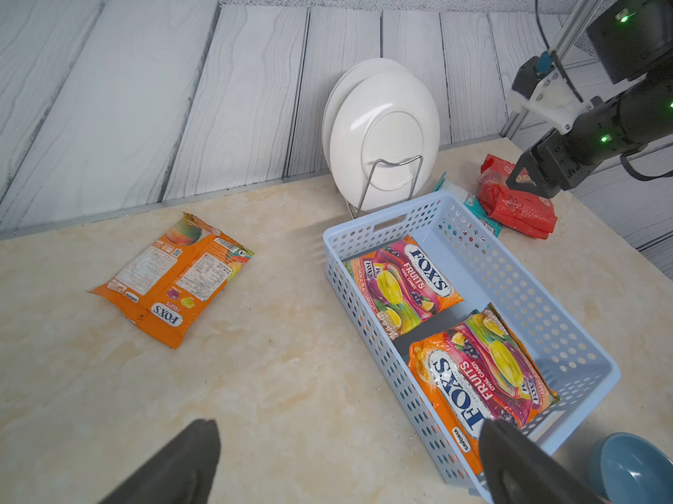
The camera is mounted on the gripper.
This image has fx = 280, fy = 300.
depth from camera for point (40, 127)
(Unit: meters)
I'd estimate 0.365m.
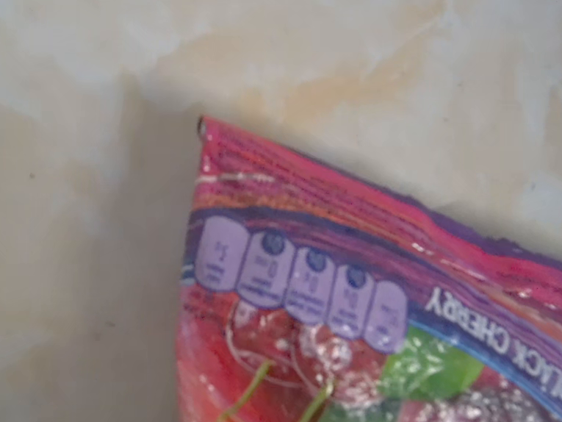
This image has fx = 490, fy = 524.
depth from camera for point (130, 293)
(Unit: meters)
I'd estimate 0.098m.
